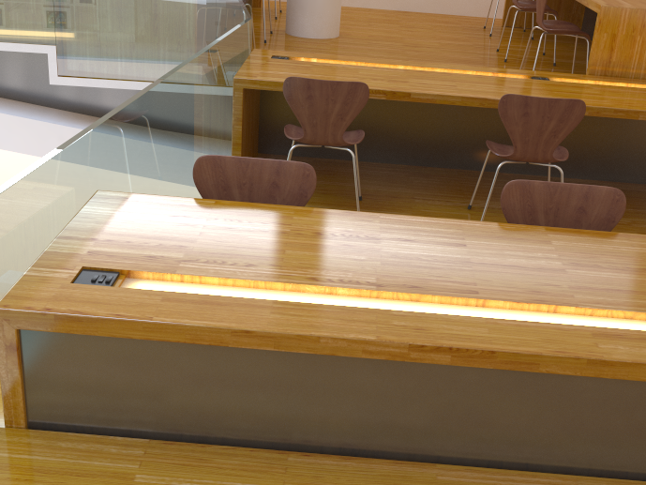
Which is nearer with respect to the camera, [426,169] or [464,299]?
[464,299]

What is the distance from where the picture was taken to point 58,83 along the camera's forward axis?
476cm

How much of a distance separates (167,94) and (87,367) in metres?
1.59

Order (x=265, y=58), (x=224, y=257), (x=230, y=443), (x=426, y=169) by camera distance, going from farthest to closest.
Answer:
1. (x=426, y=169)
2. (x=265, y=58)
3. (x=224, y=257)
4. (x=230, y=443)

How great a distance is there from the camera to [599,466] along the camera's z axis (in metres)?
1.93

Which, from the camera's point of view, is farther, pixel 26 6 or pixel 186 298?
pixel 26 6

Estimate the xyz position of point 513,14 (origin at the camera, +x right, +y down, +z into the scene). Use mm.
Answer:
(1746, -2090, 7597)

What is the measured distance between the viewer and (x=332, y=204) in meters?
4.23

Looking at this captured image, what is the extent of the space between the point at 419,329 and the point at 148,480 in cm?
68

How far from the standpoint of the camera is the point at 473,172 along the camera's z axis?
486cm

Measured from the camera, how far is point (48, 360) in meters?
1.89

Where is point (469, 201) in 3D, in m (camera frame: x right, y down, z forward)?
(0.78, -0.22, 4.40)

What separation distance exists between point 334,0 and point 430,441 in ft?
16.4

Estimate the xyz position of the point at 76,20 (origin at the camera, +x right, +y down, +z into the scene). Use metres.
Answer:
(-1.37, -1.23, 4.63)

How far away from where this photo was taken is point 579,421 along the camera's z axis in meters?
1.88

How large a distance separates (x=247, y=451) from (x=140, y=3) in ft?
10.9

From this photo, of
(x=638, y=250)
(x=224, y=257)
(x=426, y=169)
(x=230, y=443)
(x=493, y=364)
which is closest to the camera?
(x=493, y=364)

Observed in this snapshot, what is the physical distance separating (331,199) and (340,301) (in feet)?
7.58

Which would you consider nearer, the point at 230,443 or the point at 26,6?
the point at 230,443

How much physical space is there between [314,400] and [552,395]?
1.75 ft

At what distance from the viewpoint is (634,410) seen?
186 cm

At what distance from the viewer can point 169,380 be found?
189 centimetres

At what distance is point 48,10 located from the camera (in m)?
4.61
